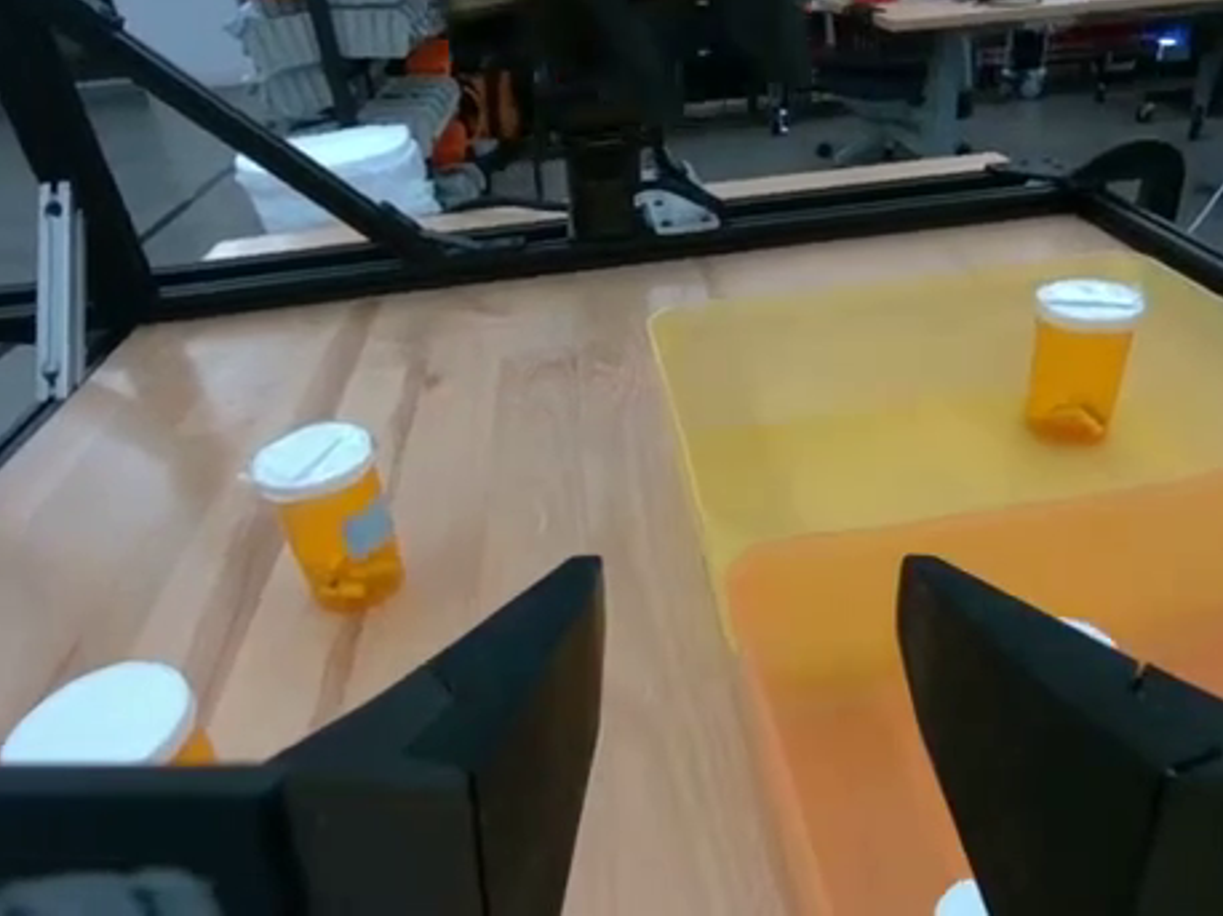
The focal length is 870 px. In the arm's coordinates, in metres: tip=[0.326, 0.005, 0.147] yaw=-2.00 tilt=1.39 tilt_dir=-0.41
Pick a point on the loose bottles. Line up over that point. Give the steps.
Loose bottles: at (329, 514)
Going straight down, the gripper lands: below the image
Error right in the image ≈ -0.149 m
Error up in the image ≈ 0.182 m
Image right, in the arm's axes = (cos(yaw), sin(yaw)) = (cos(-2.00), sin(-2.00)) = (-0.416, -0.909)
Image up, in the arm's axes = (-sin(yaw), cos(yaw)) = (0.909, -0.416)
Move = error right * image right + error up * image up = -0.149 * (-0.416, -0.909) + 0.182 * (0.909, -0.416) = (0.227, 0.060) m
Goal = tip + move = (0.326, 0.005) + (0.227, 0.060) = (0.553, 0.065) m
Distance to move = sqrt(0.227^2 + 0.060^2) = 0.235 m
Lined up before moving (within 0.02 m)? 0.235 >= 0.02, so no
